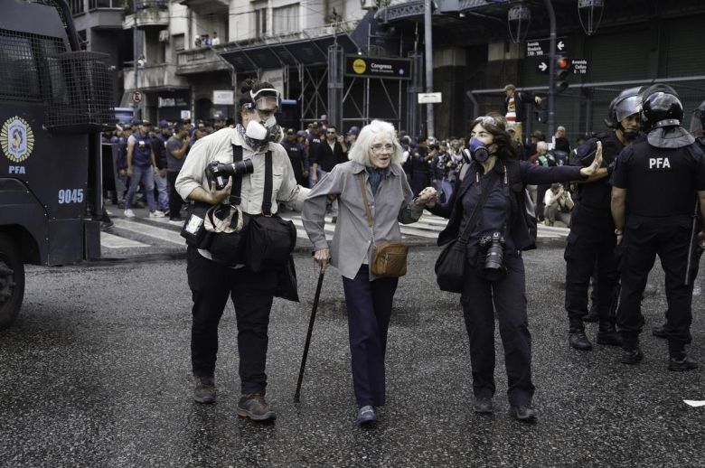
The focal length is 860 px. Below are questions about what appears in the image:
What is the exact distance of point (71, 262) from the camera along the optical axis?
7.52 m

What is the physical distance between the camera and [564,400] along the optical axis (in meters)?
5.32

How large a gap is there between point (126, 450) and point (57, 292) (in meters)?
4.97

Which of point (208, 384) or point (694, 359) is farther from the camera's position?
point (694, 359)

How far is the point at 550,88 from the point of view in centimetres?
1870

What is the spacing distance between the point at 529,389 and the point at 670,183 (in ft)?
6.36

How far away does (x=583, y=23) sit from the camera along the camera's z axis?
24703mm

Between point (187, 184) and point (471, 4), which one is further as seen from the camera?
point (471, 4)

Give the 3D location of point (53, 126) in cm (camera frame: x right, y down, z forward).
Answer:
(-246, -88, 705)

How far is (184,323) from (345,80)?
2685 centimetres

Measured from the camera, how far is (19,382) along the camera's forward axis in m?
5.55

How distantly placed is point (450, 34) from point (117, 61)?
2925 cm

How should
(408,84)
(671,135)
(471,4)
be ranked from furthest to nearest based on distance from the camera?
(408,84), (471,4), (671,135)

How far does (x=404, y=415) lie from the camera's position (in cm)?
499

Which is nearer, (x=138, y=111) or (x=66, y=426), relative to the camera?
(x=66, y=426)

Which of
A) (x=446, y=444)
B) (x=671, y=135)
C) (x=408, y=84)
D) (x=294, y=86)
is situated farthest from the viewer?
(x=294, y=86)

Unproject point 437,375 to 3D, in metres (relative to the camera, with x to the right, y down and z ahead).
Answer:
(0.58, 0.96, 5.83)

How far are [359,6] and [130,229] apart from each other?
20.0 meters

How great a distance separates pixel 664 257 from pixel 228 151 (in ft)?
10.5

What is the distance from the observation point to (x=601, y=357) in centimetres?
644

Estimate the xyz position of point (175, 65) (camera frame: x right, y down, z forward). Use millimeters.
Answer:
(-8960, -8547, 43469)

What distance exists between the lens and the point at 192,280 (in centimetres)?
500

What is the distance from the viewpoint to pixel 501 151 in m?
5.03
